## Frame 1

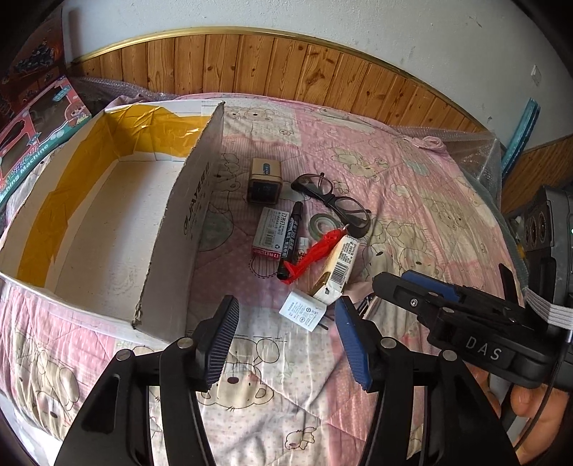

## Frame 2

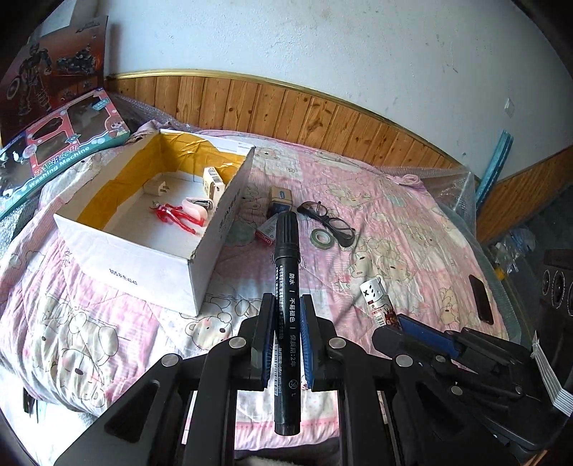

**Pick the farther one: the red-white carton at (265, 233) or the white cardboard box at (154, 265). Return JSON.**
{"answer": "red-white carton"}

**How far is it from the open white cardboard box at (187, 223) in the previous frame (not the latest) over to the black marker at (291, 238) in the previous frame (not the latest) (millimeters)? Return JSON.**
{"answer_mm": 136}

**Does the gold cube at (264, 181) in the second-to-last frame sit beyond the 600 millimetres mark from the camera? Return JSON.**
{"answer": false}

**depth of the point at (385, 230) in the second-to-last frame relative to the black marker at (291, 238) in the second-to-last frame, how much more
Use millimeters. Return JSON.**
{"answer_mm": 66}

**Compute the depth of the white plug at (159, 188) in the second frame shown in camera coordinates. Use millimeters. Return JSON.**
{"answer_mm": 400}

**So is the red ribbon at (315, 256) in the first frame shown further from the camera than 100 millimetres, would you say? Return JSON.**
{"answer": true}

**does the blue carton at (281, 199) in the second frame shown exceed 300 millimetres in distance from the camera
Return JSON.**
{"answer": true}

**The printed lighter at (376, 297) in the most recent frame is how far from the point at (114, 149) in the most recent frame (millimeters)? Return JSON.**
{"answer_mm": 683}

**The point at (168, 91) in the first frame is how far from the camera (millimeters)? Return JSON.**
{"answer_mm": 474}

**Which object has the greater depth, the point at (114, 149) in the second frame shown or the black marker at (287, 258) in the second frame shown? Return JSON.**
{"answer": "point at (114, 149) in the second frame shown"}

